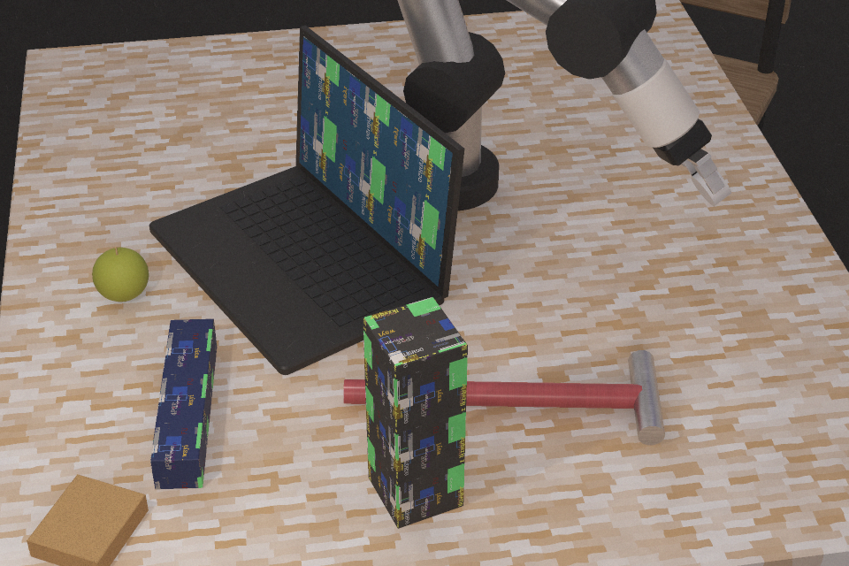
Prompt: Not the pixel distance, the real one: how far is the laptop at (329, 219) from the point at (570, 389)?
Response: 0.40 meters

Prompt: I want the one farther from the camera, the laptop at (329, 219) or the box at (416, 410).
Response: the laptop

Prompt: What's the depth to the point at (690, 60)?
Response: 1.97 meters

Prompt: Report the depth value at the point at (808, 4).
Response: 3.71 meters

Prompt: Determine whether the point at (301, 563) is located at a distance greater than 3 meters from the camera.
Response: no

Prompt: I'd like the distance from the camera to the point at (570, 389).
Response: 1.43 meters

